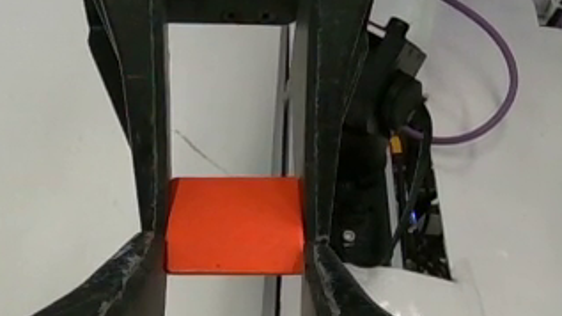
I need the width of the red-orange block. Answer: Approx. 0.029 m
What's the camera depth reading for the red-orange block? Answer: Approx. 0.153 m
